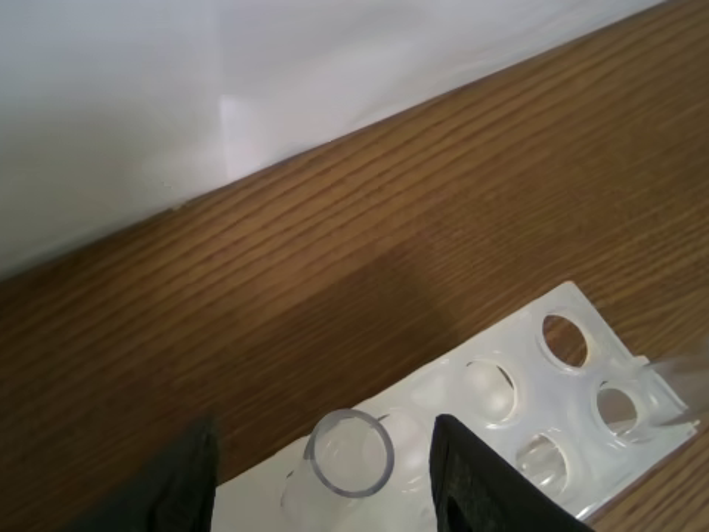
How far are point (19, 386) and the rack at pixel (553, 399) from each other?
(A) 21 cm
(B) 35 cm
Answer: A
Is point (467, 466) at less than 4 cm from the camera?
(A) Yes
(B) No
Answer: B
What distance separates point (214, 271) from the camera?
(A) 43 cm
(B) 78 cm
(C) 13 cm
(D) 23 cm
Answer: D
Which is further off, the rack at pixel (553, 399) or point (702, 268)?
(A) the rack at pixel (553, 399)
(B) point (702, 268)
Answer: B
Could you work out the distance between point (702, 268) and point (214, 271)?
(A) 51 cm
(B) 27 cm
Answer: B
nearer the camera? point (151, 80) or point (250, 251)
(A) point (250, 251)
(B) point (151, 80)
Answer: B
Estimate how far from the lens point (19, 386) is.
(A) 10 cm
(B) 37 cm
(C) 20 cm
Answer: C
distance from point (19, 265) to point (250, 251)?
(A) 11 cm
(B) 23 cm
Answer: A
